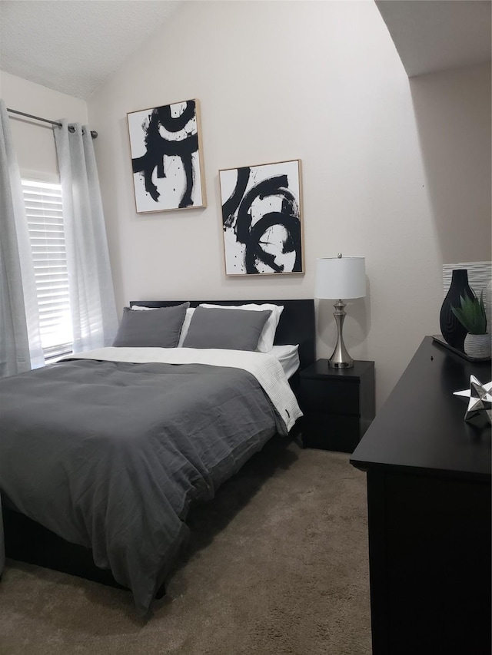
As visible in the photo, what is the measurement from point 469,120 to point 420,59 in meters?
0.54

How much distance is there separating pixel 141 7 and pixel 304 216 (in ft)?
6.30

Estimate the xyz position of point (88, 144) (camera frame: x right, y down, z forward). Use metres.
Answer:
(-1.30, -1.50, 4.29)

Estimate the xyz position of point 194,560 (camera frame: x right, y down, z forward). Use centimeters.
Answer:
(-22, 100, 224)

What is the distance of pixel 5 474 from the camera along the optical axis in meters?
2.16

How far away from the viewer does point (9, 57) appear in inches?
143

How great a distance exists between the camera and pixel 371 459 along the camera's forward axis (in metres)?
1.14

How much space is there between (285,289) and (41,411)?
2056mm

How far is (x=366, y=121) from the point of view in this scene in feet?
11.3

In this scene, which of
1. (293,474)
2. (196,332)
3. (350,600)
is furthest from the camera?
(196,332)

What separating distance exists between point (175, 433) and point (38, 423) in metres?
0.58

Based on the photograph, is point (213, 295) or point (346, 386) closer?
point (346, 386)

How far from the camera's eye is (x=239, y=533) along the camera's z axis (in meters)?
2.44

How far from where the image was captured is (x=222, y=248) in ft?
13.2

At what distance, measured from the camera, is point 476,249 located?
324cm

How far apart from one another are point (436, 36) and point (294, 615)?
2579 millimetres

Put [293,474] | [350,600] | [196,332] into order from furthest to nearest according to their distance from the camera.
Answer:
[196,332] → [293,474] → [350,600]

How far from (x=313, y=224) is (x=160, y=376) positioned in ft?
5.22

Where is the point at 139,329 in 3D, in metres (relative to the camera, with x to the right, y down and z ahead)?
(-0.78, 0.01, 3.82)

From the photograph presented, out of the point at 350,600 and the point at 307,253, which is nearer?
the point at 350,600

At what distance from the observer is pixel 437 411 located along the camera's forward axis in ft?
4.77

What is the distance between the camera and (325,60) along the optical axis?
138 inches

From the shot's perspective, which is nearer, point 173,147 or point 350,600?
point 350,600
